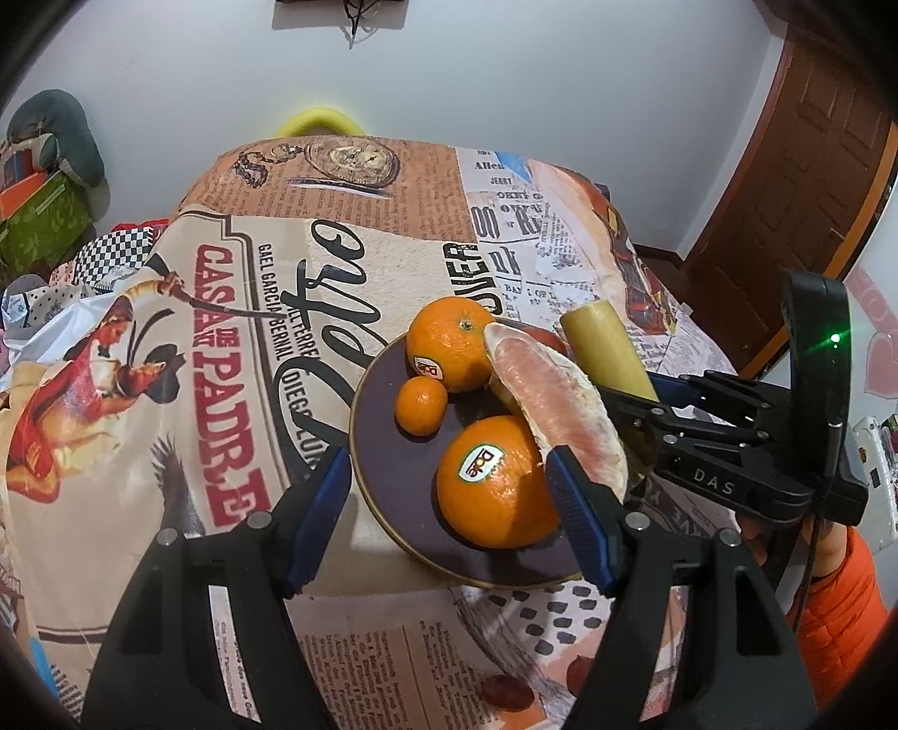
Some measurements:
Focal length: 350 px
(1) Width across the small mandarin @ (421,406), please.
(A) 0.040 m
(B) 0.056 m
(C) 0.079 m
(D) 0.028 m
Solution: D
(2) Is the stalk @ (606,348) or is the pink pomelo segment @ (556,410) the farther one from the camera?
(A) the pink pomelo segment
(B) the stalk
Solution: B
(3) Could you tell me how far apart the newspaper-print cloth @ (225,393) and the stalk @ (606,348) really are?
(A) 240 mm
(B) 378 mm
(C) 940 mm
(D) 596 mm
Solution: A
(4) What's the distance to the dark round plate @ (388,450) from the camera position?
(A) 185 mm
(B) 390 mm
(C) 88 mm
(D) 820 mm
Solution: A
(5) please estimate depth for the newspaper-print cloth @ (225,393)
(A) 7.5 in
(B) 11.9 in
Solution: A
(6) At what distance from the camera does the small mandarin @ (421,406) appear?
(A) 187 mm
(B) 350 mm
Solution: A
